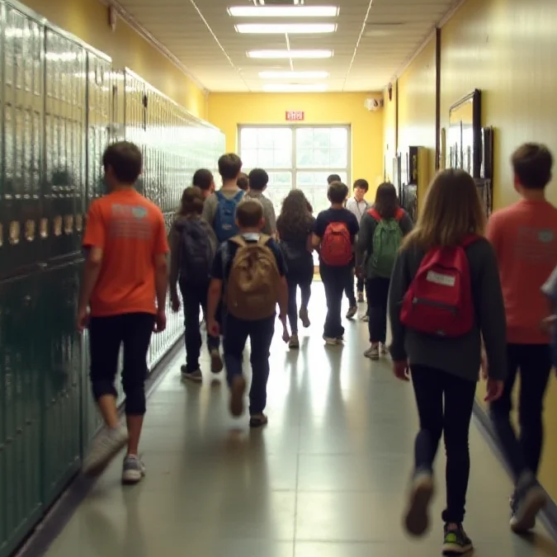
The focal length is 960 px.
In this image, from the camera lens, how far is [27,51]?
3.76m

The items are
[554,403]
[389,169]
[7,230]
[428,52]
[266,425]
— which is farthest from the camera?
[389,169]

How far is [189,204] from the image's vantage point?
673 cm

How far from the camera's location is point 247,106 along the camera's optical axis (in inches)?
687

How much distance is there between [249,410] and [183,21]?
482cm

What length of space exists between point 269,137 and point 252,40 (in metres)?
7.11

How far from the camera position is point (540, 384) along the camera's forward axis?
12.6 ft

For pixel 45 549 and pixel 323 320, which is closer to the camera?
pixel 45 549

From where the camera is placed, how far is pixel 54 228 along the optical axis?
417 centimetres

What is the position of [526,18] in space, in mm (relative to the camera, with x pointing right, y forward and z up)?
(1376, 5282, 1441)

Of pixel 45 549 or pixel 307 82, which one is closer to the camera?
pixel 45 549

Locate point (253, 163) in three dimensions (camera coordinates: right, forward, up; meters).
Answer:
(-0.47, 17.97, 2.16)

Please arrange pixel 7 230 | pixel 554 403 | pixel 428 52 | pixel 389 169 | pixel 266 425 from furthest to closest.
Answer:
pixel 389 169 → pixel 428 52 → pixel 266 425 → pixel 554 403 → pixel 7 230

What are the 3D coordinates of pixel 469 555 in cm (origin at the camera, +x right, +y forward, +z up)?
(75, 374, -109)

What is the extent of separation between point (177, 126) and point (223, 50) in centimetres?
306

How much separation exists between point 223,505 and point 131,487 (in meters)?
0.54

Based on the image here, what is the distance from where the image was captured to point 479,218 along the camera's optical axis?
11.9 feet

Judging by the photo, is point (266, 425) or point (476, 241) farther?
point (266, 425)

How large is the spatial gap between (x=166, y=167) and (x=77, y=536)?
14.9 ft

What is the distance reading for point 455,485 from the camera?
3.74 meters

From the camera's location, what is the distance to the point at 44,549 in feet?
12.5

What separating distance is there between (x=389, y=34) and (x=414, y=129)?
5.72 feet

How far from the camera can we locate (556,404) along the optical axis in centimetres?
436
